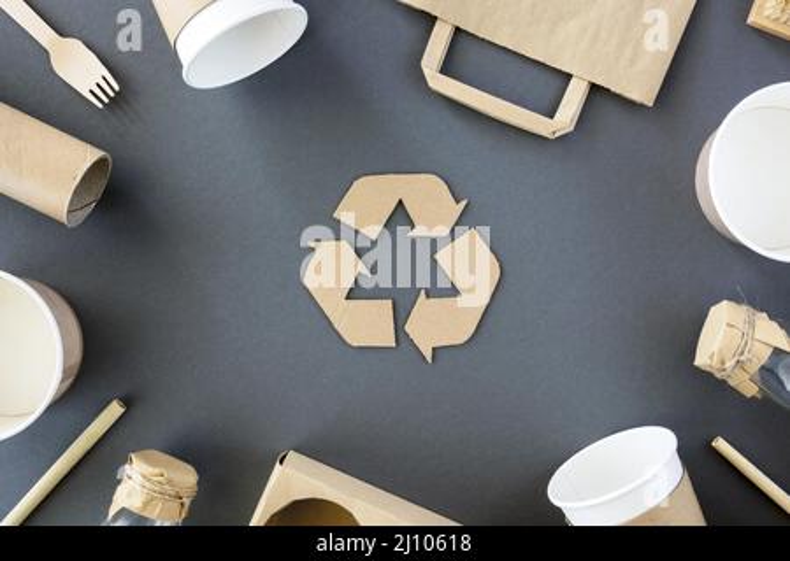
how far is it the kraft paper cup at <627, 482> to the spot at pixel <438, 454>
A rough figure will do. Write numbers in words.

Thirteen centimetres

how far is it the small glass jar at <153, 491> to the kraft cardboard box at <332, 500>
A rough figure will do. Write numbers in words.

Eleven centimetres

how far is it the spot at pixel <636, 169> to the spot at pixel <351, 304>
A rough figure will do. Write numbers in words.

Twenty-one centimetres

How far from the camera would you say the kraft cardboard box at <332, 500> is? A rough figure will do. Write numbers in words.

Seventy-five centimetres

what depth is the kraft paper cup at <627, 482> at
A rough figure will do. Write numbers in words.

Eighty centimetres

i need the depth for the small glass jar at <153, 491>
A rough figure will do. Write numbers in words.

Seventy-five centimetres

